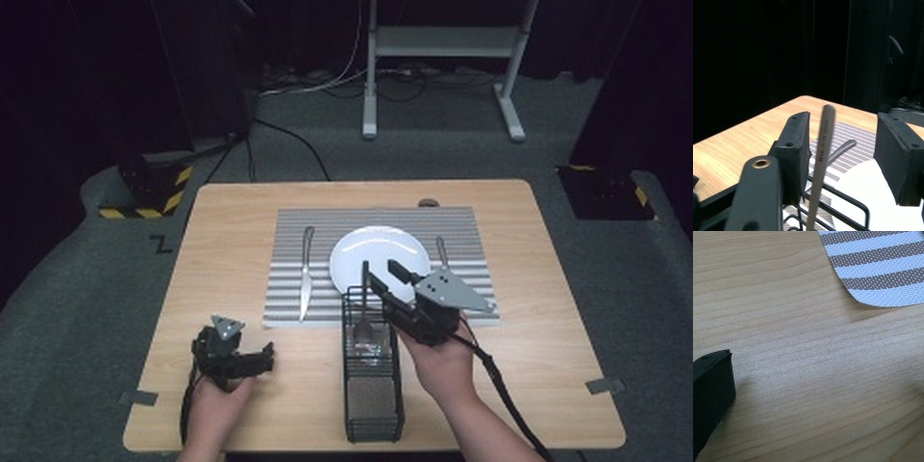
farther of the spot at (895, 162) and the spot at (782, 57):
the spot at (782, 57)
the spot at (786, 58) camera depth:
1.517 m
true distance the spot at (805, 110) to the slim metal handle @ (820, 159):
0.467 m
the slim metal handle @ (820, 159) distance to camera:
0.132 m
